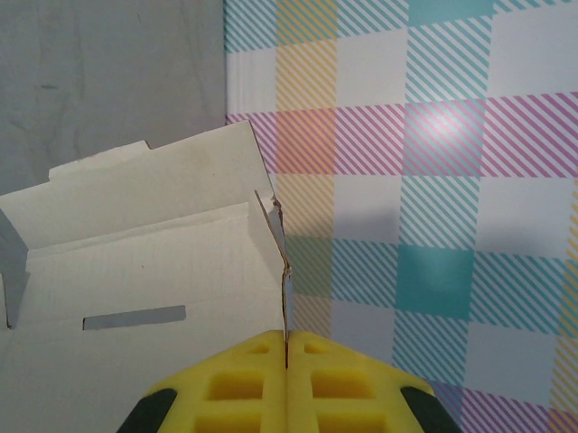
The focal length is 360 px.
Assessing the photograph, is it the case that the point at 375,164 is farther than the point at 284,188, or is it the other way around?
the point at 284,188

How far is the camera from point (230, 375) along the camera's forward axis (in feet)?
0.232

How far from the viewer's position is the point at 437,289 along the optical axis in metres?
0.441

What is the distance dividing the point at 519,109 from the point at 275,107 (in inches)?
11.69

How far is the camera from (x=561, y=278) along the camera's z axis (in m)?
0.385

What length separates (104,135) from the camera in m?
0.343

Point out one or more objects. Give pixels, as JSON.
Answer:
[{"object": "box", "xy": [136, 271]}]

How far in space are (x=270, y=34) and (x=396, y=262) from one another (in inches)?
13.99

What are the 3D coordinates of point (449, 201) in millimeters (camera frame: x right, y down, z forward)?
(198, -19, 423)

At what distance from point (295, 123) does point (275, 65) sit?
8.6cm

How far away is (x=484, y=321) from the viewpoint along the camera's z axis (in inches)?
16.65

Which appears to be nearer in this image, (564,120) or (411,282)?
(564,120)

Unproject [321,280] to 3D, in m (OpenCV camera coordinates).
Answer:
(0.054, 0.089, 0.504)

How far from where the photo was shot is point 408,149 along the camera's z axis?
17.15 inches

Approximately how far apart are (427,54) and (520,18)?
0.094 meters

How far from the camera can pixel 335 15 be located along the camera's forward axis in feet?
1.481

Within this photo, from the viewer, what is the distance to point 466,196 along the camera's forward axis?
0.415 metres

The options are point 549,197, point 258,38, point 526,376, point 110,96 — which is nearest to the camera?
point 110,96
